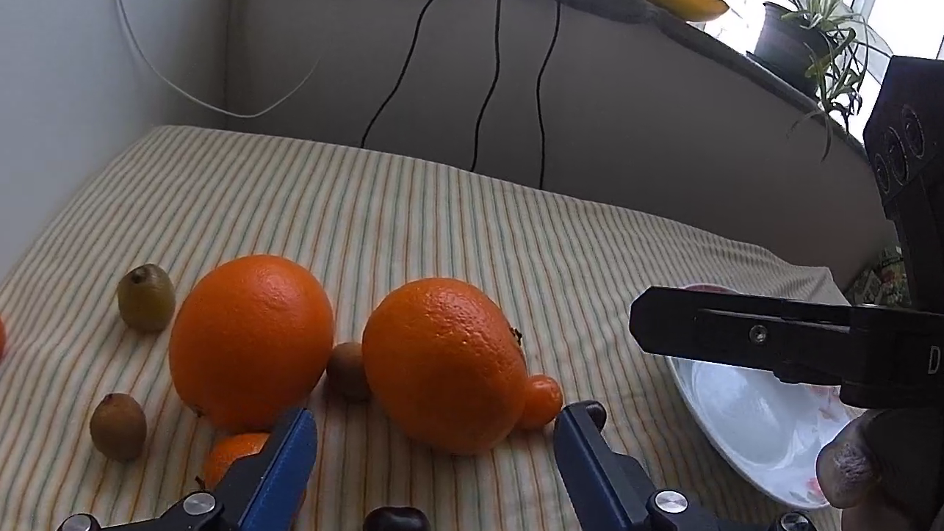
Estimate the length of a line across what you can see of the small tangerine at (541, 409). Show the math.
Actual span: about 2.7 cm
Edges: (536, 430), (549, 377)
Apparent span = sqrt((549 - 536)^2 + (430 - 377)^2) = 55 px
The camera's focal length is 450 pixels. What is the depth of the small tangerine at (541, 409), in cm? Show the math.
Distance from the camera = focal length * actual span / apparent span = 450 * 2.7 / 55 = 22.1 cm
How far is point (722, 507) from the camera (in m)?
0.196
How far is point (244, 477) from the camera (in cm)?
8.1
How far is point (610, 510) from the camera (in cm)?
7.4
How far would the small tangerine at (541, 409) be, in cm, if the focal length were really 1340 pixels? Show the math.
Distance from the camera = focal length * actual span / apparent span = 1340 * 2.7 / 55 = 65.8 cm
